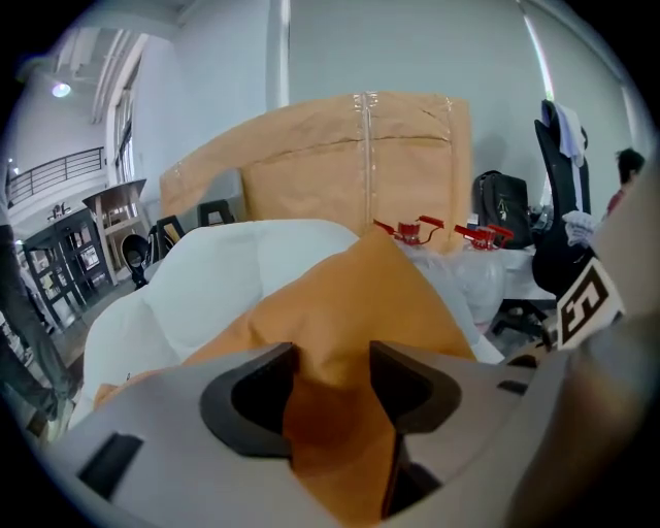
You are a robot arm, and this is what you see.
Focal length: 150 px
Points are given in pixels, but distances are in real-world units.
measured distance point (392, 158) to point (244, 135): 67.7 centimetres
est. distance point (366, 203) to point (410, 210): 17.8 centimetres
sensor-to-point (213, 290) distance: 21.7 centimetres
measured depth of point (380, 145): 47.9 centimetres
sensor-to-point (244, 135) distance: 55.5 centimetres
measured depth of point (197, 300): 20.5 centimetres
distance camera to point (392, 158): 48.9 centimetres
